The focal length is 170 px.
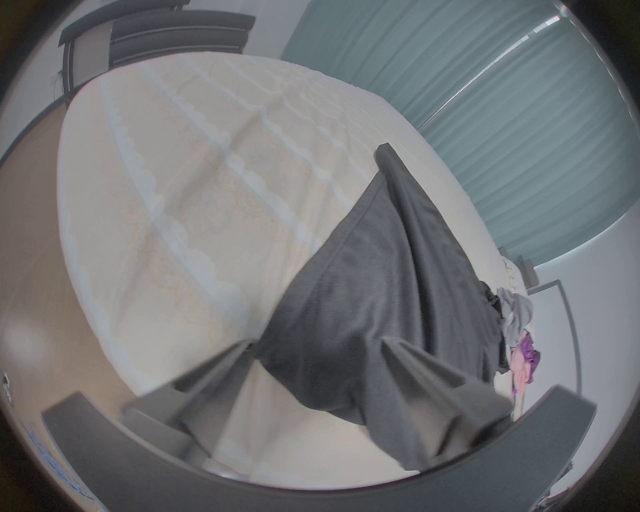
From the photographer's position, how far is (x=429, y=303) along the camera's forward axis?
17.9cm

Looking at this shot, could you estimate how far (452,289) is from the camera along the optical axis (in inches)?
9.00

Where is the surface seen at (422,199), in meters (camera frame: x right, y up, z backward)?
(0.193, 0.107, -0.287)

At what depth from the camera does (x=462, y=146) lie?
93.9cm

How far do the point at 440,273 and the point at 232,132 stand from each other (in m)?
0.32

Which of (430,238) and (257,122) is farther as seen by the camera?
(430,238)

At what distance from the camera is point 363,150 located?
25.7cm

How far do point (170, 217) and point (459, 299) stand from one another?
37.4 cm

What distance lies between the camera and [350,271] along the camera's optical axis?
0.14 meters

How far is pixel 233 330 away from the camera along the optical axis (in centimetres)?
8.9

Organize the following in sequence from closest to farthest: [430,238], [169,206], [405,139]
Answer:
1. [169,206]
2. [430,238]
3. [405,139]

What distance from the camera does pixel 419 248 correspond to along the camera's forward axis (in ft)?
0.69

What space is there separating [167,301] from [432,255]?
0.30 m

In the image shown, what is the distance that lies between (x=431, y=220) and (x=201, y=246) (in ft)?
1.09

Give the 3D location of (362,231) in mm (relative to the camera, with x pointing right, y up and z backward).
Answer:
(42, 24, -166)

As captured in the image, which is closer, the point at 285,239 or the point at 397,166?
the point at 285,239

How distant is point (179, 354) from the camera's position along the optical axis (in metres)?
0.07

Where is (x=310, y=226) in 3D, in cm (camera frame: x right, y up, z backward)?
(-0.7, 2.5, -14.2)

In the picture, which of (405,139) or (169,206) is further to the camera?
(405,139)

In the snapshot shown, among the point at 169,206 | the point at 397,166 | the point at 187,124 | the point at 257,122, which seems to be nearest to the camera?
the point at 169,206

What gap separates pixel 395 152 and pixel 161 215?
380mm

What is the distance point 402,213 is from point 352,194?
3.36 inches

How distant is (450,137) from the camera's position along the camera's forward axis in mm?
957
